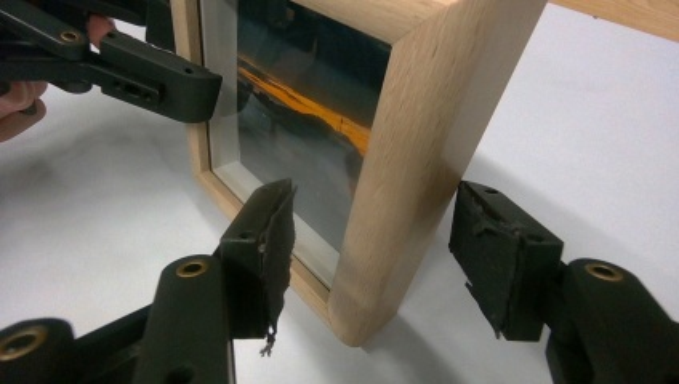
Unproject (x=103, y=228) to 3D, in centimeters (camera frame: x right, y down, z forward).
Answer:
(-12.7, 2.0, 18.6)

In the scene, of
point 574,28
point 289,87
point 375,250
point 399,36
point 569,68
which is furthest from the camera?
point 574,28

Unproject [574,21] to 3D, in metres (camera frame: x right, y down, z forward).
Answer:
(0.163, -0.118, 0.239)

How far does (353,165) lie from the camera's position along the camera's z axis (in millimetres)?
92

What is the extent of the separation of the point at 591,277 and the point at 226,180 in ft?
0.49

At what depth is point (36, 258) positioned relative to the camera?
18.0 cm

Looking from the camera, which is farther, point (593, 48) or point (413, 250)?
point (593, 48)

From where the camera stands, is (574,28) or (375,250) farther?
(574,28)

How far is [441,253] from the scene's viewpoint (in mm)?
154

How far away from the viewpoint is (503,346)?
0.425 feet

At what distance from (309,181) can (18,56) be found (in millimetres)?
98

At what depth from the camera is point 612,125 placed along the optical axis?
0.18 m

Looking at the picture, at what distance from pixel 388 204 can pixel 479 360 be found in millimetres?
89

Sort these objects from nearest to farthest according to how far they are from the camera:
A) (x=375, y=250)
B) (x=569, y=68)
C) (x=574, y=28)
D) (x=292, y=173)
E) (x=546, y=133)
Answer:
(x=375, y=250), (x=292, y=173), (x=546, y=133), (x=569, y=68), (x=574, y=28)

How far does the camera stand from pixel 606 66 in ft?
0.69

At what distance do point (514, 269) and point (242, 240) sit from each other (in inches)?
2.11

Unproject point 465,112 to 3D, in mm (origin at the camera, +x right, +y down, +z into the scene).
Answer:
(25, -16, 69)

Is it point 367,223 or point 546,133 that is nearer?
point 367,223

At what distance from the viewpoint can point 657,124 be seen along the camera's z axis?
181 mm

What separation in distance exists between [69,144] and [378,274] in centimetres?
24.1

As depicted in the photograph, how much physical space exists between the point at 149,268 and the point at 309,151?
4.49 inches

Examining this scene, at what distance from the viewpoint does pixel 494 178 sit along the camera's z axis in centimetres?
17.3

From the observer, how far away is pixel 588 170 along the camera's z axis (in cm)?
16.9
